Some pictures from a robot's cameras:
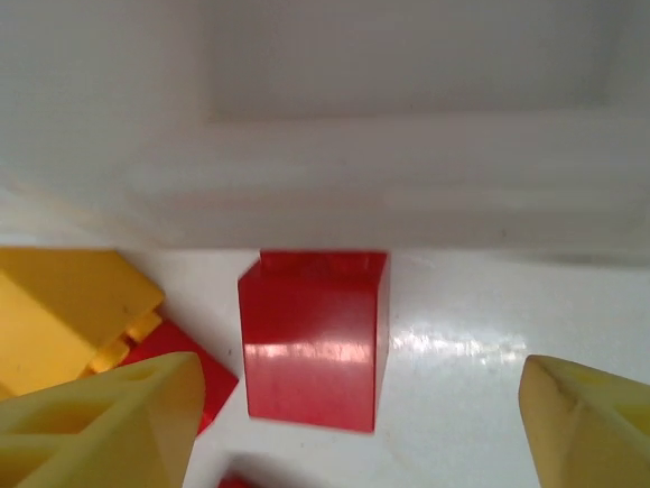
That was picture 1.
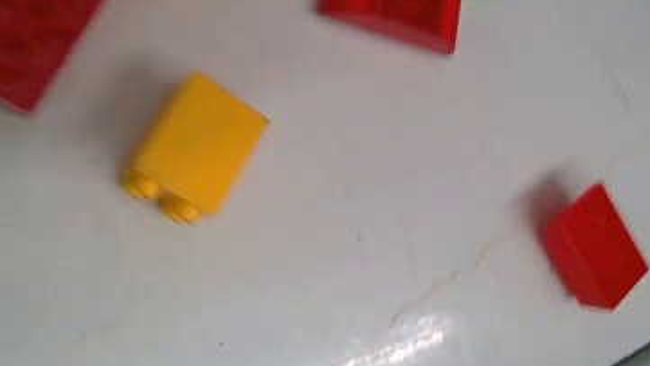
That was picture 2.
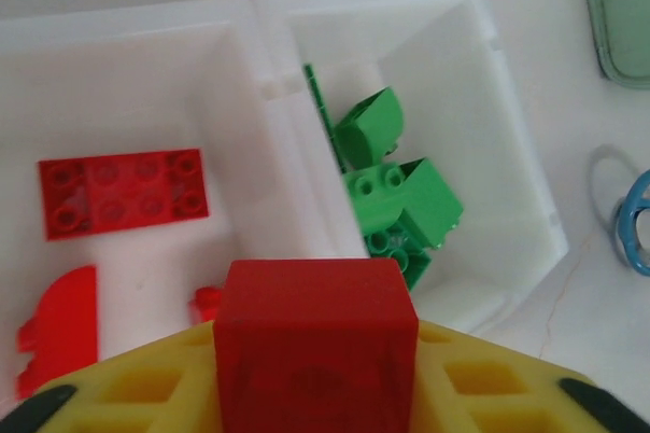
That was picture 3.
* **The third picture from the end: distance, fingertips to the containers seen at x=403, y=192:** 0.044 meters
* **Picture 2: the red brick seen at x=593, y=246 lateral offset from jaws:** right by 0.117 meters
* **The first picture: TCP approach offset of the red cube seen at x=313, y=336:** 0.007 meters
